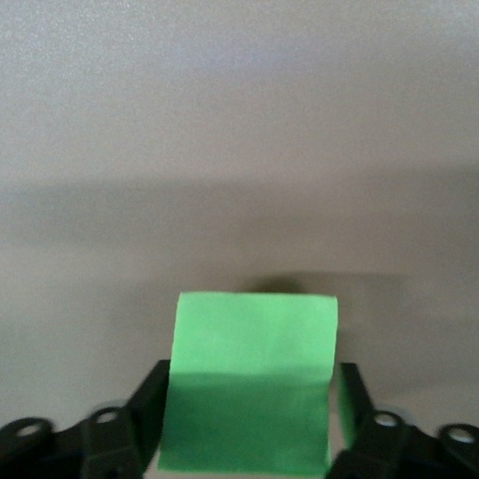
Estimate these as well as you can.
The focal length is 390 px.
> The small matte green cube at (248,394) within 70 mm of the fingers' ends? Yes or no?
Yes
